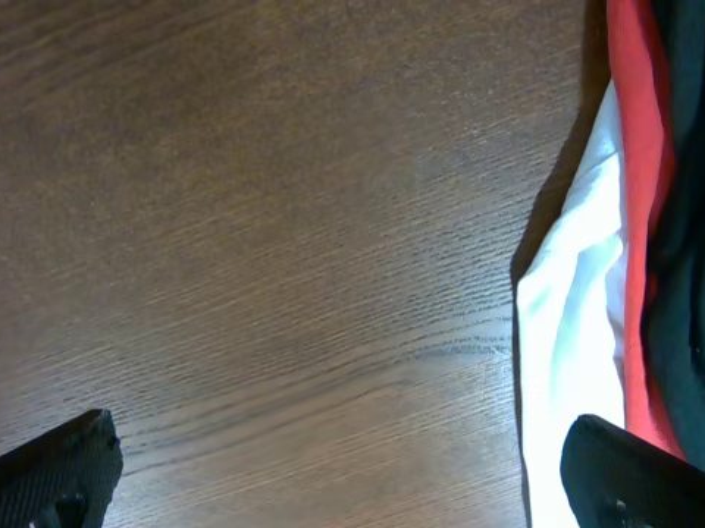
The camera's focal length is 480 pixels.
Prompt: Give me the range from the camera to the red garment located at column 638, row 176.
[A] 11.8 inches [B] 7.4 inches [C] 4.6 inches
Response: B

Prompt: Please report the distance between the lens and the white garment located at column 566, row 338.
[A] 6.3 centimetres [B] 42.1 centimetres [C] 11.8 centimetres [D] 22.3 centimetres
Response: D

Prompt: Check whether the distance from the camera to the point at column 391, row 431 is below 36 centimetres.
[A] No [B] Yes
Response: B

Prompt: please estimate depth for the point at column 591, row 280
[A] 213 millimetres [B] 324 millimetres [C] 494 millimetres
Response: A

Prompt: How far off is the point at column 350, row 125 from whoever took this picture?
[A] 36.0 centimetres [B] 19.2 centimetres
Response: B

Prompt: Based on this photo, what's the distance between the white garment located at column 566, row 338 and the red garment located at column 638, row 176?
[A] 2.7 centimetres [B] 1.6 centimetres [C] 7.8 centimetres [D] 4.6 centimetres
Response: C

